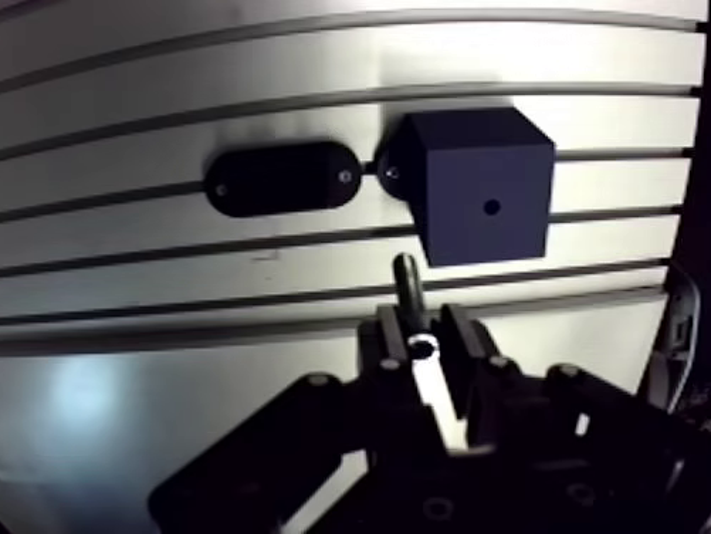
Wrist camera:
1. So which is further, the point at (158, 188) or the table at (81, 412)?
table at (81, 412)
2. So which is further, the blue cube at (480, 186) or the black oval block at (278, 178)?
black oval block
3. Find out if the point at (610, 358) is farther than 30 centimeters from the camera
Yep
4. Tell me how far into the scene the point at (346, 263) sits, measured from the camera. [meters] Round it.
0.40
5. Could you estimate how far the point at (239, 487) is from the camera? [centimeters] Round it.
9
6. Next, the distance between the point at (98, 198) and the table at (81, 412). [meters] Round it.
0.23
